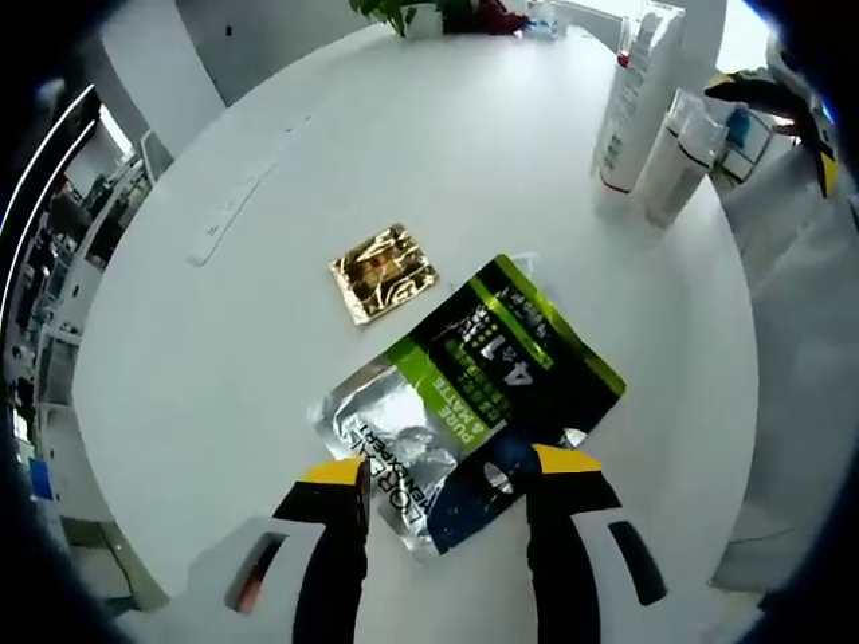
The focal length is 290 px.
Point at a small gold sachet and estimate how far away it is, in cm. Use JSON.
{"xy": [384, 274], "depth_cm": 19.3}
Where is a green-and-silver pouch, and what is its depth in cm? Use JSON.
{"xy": [465, 403], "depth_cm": 15.5}
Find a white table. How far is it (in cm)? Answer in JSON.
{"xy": [537, 175], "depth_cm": 22.0}
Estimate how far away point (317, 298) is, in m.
0.194
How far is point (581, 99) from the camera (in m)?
0.288
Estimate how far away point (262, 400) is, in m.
0.169
